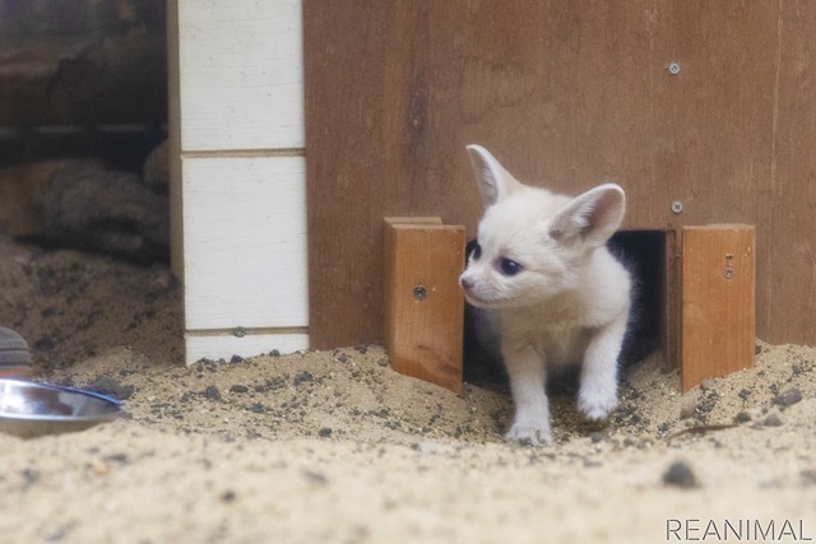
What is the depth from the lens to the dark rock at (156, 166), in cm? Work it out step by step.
Edges: (164, 140), (164, 194)
Physical size across the line of sight ≈ 29.7 cm
Size in pixels = 194 − 140 = 54 px
Focal length ≈ 1070 px
Distance = focal length × physical size / size in pixels = 1070 × 29.7 / 54 = 588.5 cm
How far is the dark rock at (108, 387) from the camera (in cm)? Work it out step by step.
Edges: (91, 380), (132, 394)
Physical size across the line of sight ≈ 15.5 cm
Size in pixels = √((132 − 91)² + (394 − 380)²) = 43 px
Distance = focal length × physical size / size in pixels = 1070 × 15.5 / 43 = 385.7 cm
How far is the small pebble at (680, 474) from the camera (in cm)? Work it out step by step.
Edges: (661, 478), (697, 478)
Physical size across the line of sight ≈ 7.1 cm
Size in pixels = 697 − 661 = 36 px
Distance = focal length × physical size / size in pixels = 1070 × 7.1 / 36 = 211.0 cm
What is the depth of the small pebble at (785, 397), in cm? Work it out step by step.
Edges: (774, 404), (801, 391)
Physical size across the line of sight ≈ 8.8 cm
Size in pixels = √((801 − 774)² + (404 − 391)²) = 30 px
Distance = focal length × physical size / size in pixels = 1070 × 8.8 / 30 = 313.9 cm
